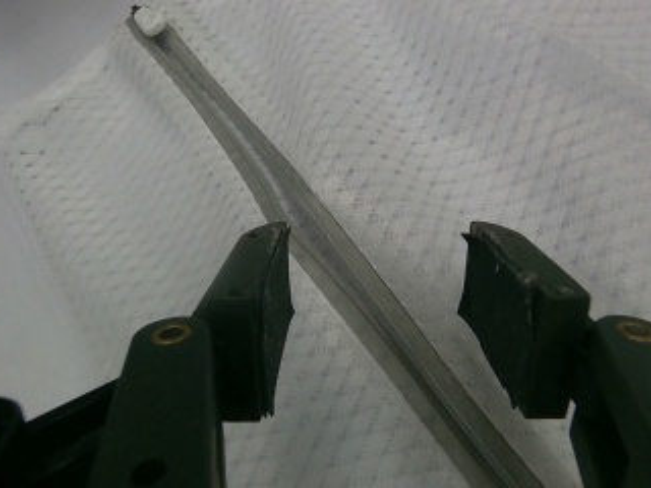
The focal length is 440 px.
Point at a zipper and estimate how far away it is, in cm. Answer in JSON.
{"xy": [330, 253], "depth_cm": 14.2}
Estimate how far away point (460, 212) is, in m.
0.142
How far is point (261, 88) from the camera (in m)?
0.176
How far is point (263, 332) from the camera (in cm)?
7.2
